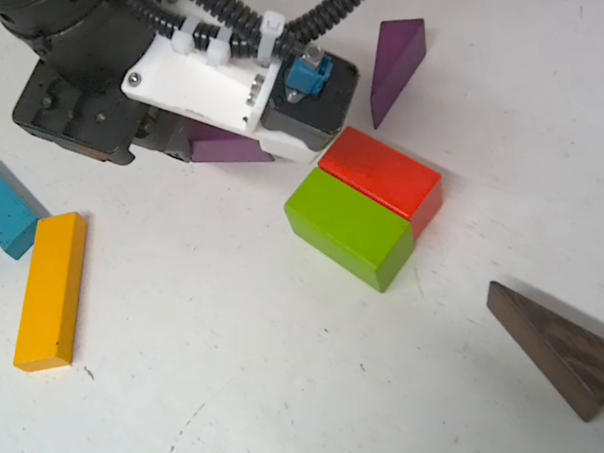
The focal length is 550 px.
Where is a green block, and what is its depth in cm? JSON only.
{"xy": [357, 233], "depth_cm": 28.0}
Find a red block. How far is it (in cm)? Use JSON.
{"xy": [373, 168], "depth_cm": 29.5}
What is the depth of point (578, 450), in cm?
23.0
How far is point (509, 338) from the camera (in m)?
0.26
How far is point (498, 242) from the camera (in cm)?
28.4
